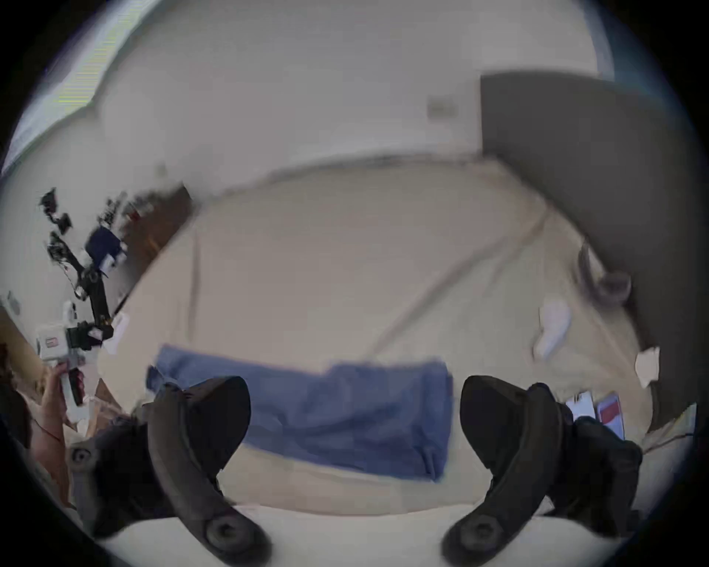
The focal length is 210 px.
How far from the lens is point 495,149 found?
80.5cm

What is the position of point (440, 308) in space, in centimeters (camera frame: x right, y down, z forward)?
(16.8, 4.7, 38.7)

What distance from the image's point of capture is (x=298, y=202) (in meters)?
0.913

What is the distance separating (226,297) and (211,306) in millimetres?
59

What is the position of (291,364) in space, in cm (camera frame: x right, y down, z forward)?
(-11.7, 15.0, 36.5)

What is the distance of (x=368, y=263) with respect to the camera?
514 mm

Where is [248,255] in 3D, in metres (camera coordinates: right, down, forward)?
(-0.371, -0.100, 0.673)

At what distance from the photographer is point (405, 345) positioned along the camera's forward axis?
13.78 inches

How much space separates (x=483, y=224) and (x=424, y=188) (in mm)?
321

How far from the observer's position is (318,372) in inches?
13.57

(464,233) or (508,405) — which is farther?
(464,233)

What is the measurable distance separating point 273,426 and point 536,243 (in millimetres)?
750

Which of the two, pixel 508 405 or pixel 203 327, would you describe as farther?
pixel 203 327

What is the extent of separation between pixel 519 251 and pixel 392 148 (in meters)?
1.010

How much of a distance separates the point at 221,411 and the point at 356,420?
0.266 metres

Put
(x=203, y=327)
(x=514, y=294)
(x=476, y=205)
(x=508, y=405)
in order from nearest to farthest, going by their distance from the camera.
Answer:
(x=508, y=405) < (x=514, y=294) < (x=203, y=327) < (x=476, y=205)

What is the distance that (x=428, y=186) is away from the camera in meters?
0.770

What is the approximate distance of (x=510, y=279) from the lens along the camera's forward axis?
0.388 m

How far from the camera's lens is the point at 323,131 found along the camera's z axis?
1.043 m

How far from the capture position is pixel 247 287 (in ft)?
1.803

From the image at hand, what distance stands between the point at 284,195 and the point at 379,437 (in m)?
1.147

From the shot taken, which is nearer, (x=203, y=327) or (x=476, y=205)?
(x=203, y=327)

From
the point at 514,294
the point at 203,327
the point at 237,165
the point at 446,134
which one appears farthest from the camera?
the point at 237,165
